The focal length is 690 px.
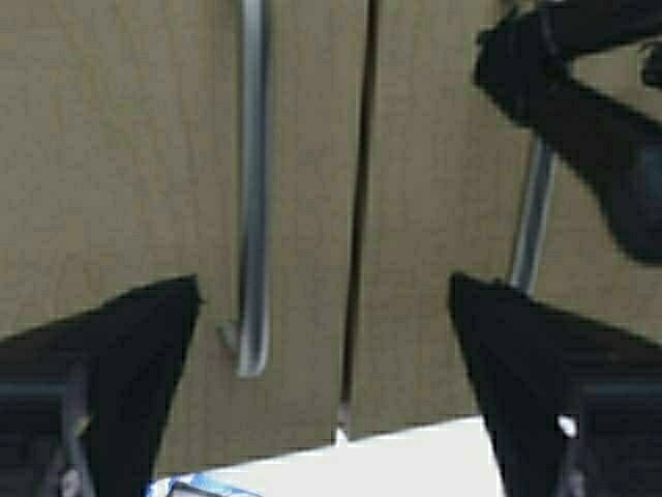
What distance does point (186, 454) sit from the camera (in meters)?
0.27

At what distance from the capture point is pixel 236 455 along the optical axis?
0.928ft

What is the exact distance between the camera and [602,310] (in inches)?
12.54

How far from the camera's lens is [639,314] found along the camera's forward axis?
1.075ft

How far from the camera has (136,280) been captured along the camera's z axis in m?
0.23

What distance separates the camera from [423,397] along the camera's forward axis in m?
0.30
